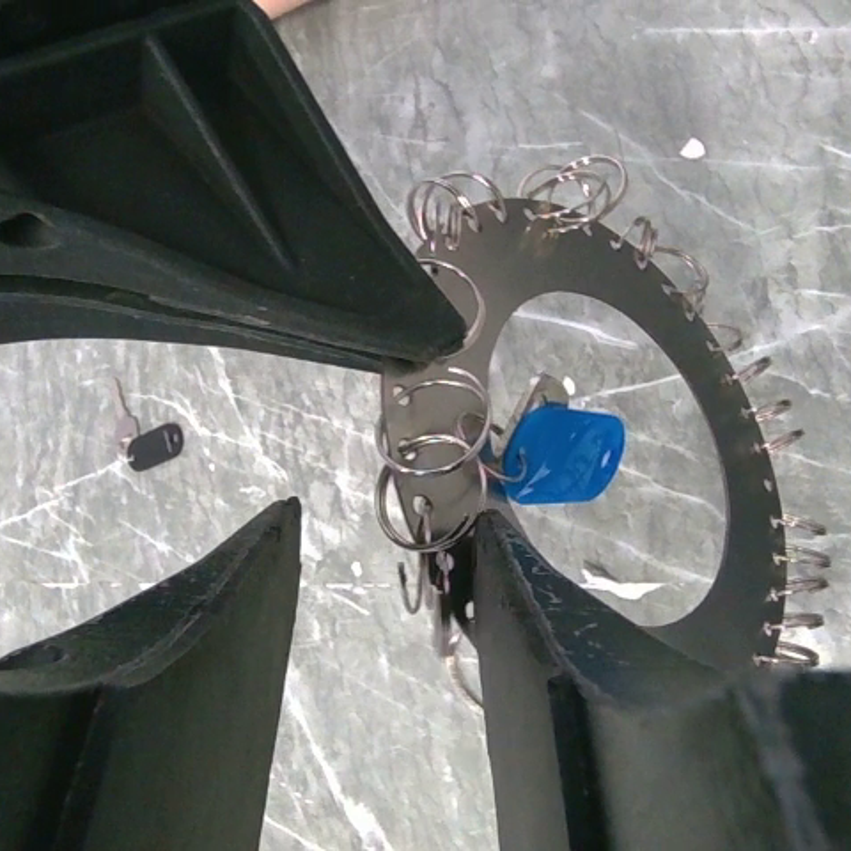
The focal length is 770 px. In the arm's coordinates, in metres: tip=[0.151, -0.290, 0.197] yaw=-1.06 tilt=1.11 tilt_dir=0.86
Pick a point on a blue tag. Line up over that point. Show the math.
Blue tag: pixel (562, 452)
Going straight down, the gripper lands at: (405, 520)
Error right in the image ≈ 0.020 m
Error up in the image ≈ 0.015 m
Image right, in the arm's axes = (cos(yaw), sin(yaw)) = (cos(-1.06), sin(-1.06)) = (0.489, -0.872)
Image up, in the arm's axes = (-sin(yaw), cos(yaw)) = (0.872, 0.489)
Move = error right × image right + error up × image up = 0.020 × (0.489, -0.872) + 0.015 × (0.872, 0.489) = (0.023, -0.010) m
Target = tip + move = (0.151, -0.290) + (0.023, -0.010) = (0.174, -0.300) m
Length of the move = √(0.023² + (-0.010)²) = 0.025 m
Lined up already (within 0.02 m)? 0.025 ≥ 0.02, so no
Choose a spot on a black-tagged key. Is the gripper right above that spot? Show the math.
Black-tagged key: pixel (156, 444)
Going straight down, the gripper lands at: (405, 520)
Error right in the image ≈ -0.318 m
Error up in the image ≈ 0.045 m
Image right, in the arm's axes = (cos(yaw), sin(yaw)) = (cos(-1.06), sin(-1.06)) = (0.489, -0.872)
Image up, in the arm's axes = (-sin(yaw), cos(yaw)) = (0.872, 0.489)
Move = error right × image right + error up × image up = -0.318 × (0.489, -0.872) + 0.045 × (0.872, 0.489) = (-0.116, 0.299) m
Target = tip + move = (0.151, -0.290) + (-0.116, 0.299) = (0.035, 0.009) m
Length of the move = √((-0.116)² + 0.299²) = 0.321 m
Lined up (within 0.02 m)? 0.321 ≥ 0.02, so no
